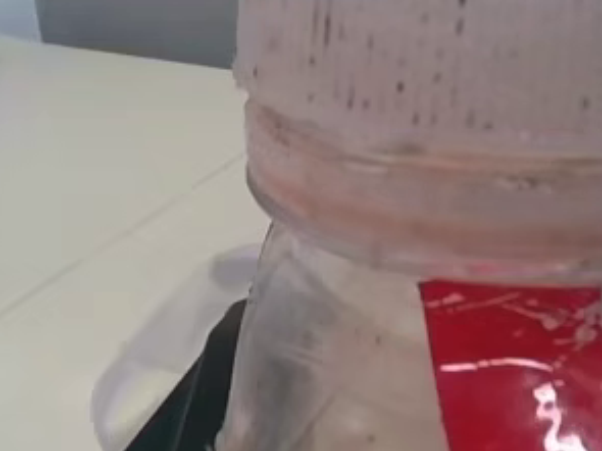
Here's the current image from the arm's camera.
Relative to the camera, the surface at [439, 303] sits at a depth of 2.4 inches.
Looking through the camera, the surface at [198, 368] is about 3.0 inches away.
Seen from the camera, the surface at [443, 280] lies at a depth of 2.4 inches.
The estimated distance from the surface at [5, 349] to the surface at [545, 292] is 12.2 inches.
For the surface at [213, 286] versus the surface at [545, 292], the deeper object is the surface at [213, 286].
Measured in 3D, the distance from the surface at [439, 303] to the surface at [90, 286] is 13.2 inches.
